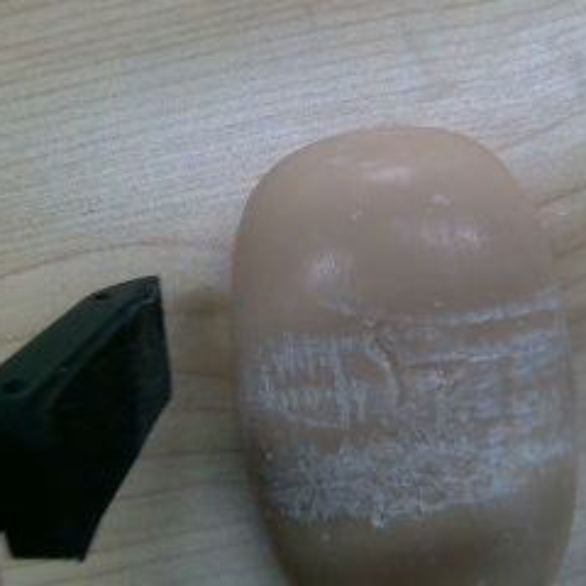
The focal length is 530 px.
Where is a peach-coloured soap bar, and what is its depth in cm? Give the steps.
Location: (401, 338)
Edge pixels: (239, 370), (568, 350)
Apparent size = sqrt((568 - 239)^2 + (370 - 350)^2) = 330 px
Actual size: about 5.3 cm
Distance from the camera = focal length * actual size / apparent size = 530 * 5.3 / 330 = 8.5 cm
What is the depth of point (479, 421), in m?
0.080
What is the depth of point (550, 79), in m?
0.103
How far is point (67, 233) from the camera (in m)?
0.107
